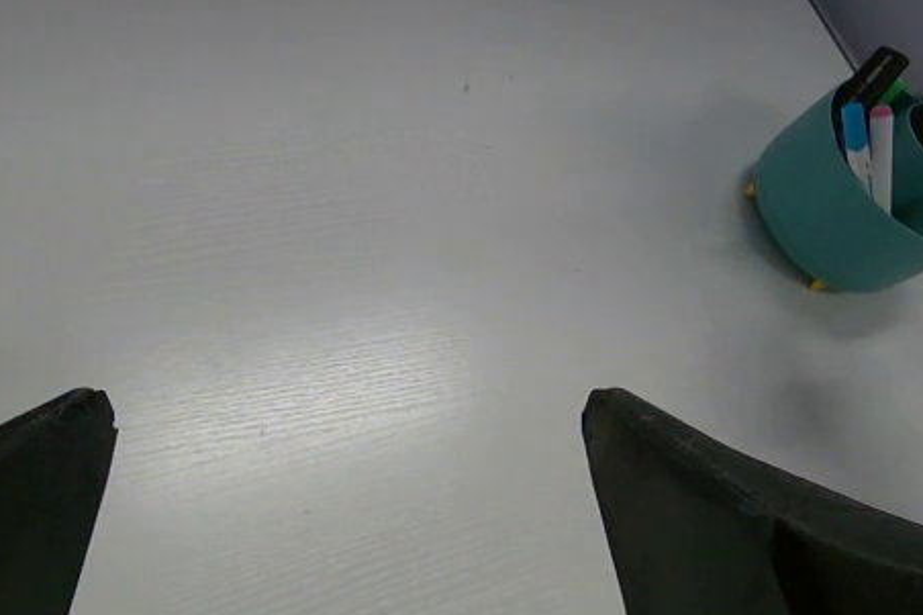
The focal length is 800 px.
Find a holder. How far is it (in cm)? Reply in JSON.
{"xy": [813, 207], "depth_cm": 56.4}
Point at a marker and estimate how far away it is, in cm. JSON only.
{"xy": [883, 119], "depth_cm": 53.0}
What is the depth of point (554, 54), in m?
0.626
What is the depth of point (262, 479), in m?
0.400
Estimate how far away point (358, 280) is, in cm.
47.0
